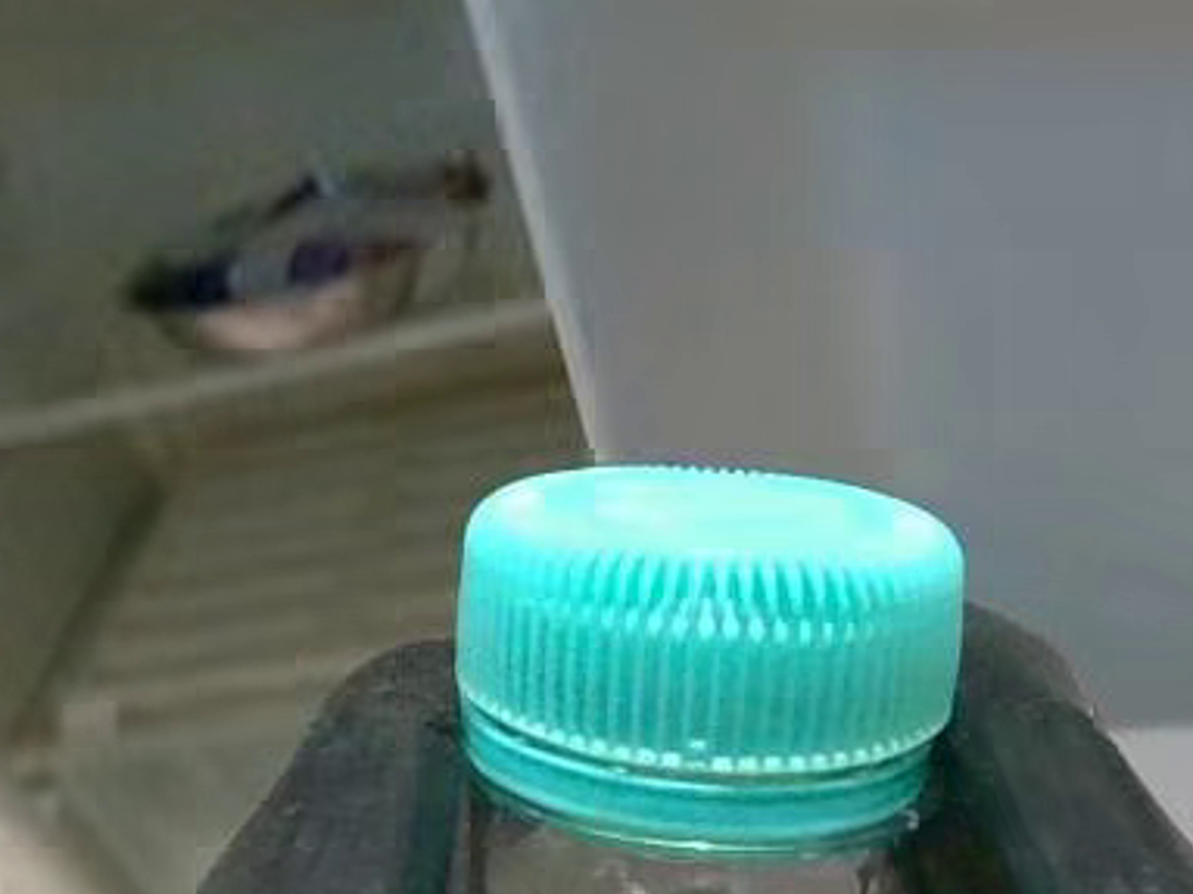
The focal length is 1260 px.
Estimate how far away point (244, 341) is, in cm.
50.6
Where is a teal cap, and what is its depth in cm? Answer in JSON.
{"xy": [708, 643], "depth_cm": 6.5}
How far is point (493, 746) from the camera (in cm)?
7.2
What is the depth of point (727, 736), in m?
0.066
